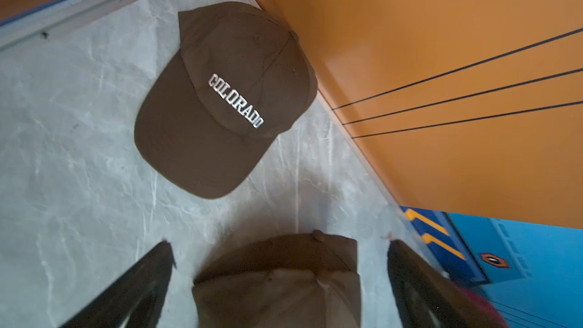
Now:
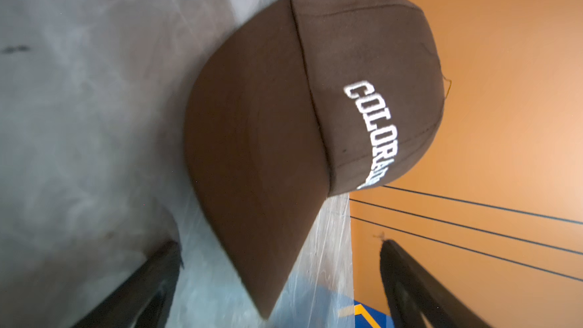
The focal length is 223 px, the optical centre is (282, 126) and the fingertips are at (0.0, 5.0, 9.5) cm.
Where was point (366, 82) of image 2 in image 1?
[214, 74]
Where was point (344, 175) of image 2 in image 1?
[234, 126]
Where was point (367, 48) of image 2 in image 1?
[211, 58]
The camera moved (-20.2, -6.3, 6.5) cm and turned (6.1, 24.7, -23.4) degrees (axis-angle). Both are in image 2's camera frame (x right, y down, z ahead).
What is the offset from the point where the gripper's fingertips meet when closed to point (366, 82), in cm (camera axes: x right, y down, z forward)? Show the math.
In image 1: (214, 74)
Lens distortion: small
With the camera's turn undone = (214, 74) rotated by (-6.1, -24.7, 23.4) degrees = (122, 39)
Parallax in x = 122 − 366 = -244 px
Pixels from centre = 122 − 282 = -160 px
Depth = (focal length × move right − pixels from centre × move ahead) / parallax = (223 × (-20.2) − (-160) × 6.5) / (-244) = (-4504.6 − (-1040)) / (-244) = -3464.6 / (-244) = 14.2 cm
Right of the camera ≈ 5.4 cm
Down from the camera ≈ -2.6 cm
Offset = (right, down, depth) − fingertips = (5.4, -2.6, 14.2) − (0.0, 5.0, 9.5) = (5.4, -7.6, 4.7) cm
Would the fingertips close on that exact spot? no
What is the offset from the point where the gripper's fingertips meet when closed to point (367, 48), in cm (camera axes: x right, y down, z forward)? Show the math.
In image 1: (211, 58)
Lens distortion: small
With the camera's turn undone = (211, 58) rotated by (-6.1, -24.7, 23.4) degrees = (128, 21)
Parallax in x = 128 − 367 = -239 px
Pixels from centre = 128 − 282 = -154 px
Depth = (focal length × move right − pixels from centre × move ahead) / parallax = (223 × (-20.2) − (-154) × 6.5) / (-239) = (-4504.6 − (-1001)) / (-239) = -3503.6 / (-239) = 14.7 cm
Right of the camera ≈ 5.6 cm
Down from the camera ≈ -4.8 cm
Offset = (right, down, depth) − fingertips = (5.6, -4.8, 14.7) − (0.0, 5.0, 9.5) = (5.6, -9.8, 5.2) cm
Would the fingertips close on that exact spot? no
